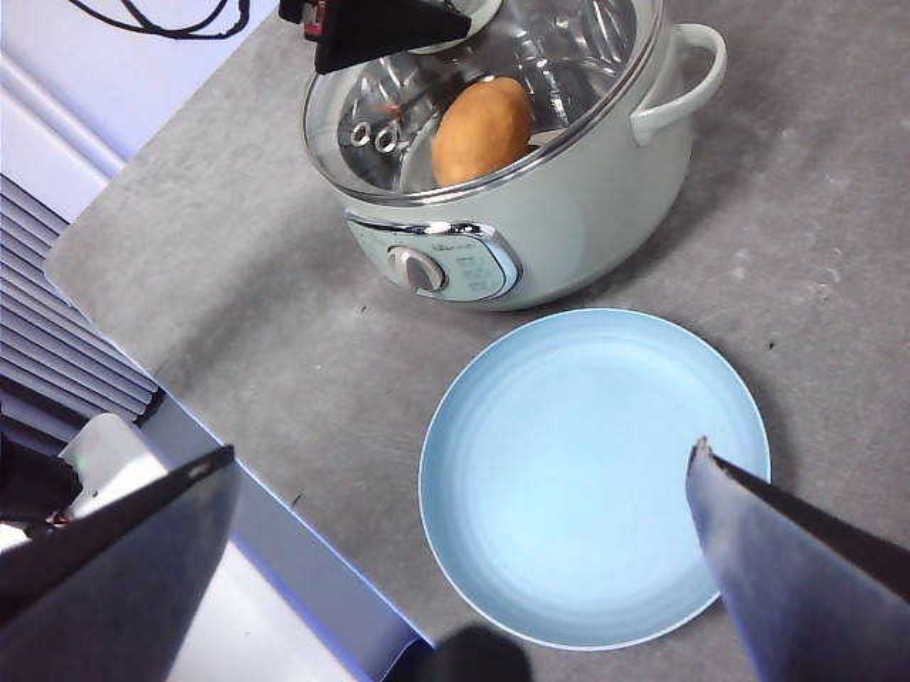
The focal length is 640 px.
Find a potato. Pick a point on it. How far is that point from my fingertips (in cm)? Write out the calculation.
Where the fingertips would meet: at (466, 462), depth: about 13.4 cm
Potato: at (482, 131), depth: about 42.5 cm
Forward = object depth - fingertip depth = 42.5 - 13.4 = 29.1 cm
Right of the fingertips: about 1.1 cm
Down from the fingertips: about -16.4 cm
Straight-line distance = sqrt(forward^2 + right^2 + down^2) = sqrt(29.1^2 + 1.1^2 + (-16.4)^2) = 33.4 cm
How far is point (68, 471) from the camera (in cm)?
56.3
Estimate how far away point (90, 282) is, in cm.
71.0
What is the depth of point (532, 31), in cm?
47.6
